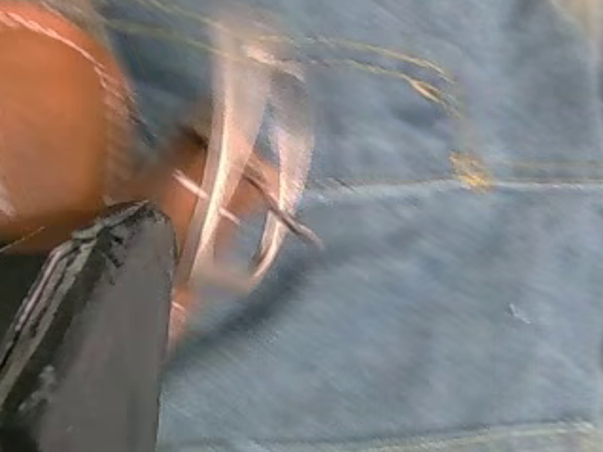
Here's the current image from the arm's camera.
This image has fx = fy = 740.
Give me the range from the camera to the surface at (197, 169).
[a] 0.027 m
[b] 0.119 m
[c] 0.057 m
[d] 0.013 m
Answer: [b] 0.119 m
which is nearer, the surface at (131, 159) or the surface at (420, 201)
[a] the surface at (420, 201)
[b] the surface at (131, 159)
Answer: [b] the surface at (131, 159)
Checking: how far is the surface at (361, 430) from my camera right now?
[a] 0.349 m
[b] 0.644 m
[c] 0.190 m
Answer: [c] 0.190 m
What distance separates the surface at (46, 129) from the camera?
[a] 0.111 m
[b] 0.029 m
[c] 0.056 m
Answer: [a] 0.111 m
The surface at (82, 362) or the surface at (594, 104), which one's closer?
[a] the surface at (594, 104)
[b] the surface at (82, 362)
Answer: [b] the surface at (82, 362)
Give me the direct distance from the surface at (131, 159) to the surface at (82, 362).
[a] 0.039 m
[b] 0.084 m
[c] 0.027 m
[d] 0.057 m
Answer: [d] 0.057 m
